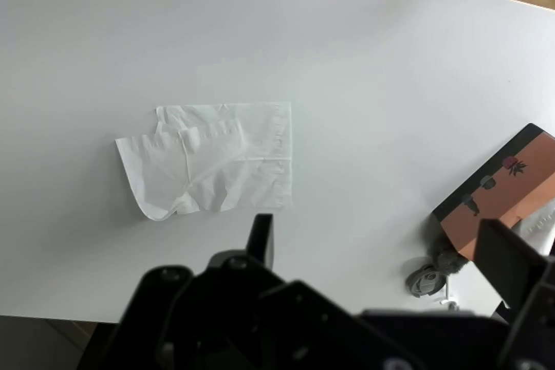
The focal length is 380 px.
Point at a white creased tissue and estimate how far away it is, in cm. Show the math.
Location: (211, 165)
Edge pixels: (124, 164), (290, 158)
Span in pixels = sqrt((290 - 124)**2 + (164 - 158)**2) = 166 px
Physical span ~ 28.2 cm
Depth = focal length * physical span / span in pixels = 380 * 28.2 / 166 = 64.6 cm
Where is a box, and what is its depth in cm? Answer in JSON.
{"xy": [535, 170], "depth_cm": 61.0}
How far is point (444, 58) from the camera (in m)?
0.596
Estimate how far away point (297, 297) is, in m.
0.092
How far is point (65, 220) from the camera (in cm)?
70.5
